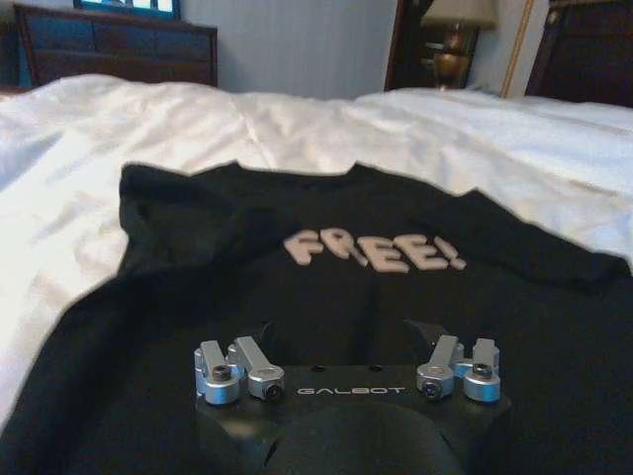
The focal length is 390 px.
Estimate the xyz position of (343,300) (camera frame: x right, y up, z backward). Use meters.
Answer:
(0.017, -0.039, -0.267)

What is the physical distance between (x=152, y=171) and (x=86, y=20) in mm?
2687

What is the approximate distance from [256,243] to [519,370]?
203 millimetres

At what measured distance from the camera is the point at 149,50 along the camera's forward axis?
254.7cm

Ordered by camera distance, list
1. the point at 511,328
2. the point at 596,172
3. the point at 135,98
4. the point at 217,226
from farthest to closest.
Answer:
the point at 135,98 > the point at 596,172 > the point at 217,226 > the point at 511,328

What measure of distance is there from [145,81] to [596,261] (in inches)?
113.36

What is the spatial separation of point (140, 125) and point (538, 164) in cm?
80.3

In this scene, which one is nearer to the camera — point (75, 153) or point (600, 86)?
point (75, 153)

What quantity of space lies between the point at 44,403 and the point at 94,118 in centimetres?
71.4

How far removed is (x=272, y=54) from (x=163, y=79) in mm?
1016

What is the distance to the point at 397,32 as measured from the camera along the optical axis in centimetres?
338.4

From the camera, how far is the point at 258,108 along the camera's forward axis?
1063mm

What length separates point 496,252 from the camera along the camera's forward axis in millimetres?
370

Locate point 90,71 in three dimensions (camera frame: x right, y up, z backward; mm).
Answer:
(-1468, 1101, -2494)

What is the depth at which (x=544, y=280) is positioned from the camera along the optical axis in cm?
33.3

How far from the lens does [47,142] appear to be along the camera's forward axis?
1.738 ft

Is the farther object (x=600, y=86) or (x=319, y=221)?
(x=600, y=86)

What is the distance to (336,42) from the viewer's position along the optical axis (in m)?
3.364

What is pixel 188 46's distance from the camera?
102.57 inches

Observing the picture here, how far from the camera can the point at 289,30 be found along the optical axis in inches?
126.28

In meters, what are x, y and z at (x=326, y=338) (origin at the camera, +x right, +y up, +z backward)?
(0.005, -0.059, -0.238)

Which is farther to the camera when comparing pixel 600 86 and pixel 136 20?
pixel 136 20

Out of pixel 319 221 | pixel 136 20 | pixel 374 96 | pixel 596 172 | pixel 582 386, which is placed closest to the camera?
pixel 582 386
